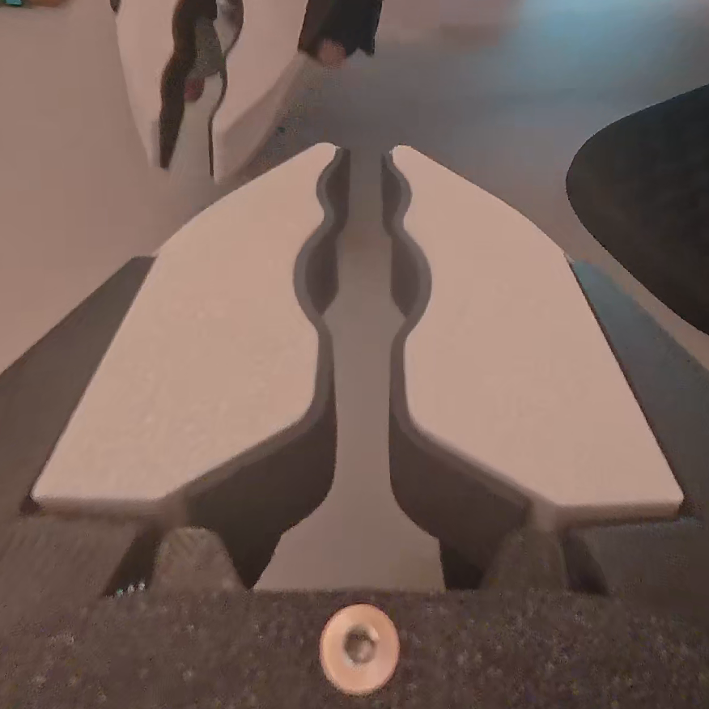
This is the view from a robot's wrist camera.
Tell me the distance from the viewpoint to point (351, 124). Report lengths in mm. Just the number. 297
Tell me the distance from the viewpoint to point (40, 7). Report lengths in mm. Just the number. 331
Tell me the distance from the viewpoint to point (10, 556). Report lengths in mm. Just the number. 65
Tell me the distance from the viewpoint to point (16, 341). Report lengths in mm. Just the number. 228
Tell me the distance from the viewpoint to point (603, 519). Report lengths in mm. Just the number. 68
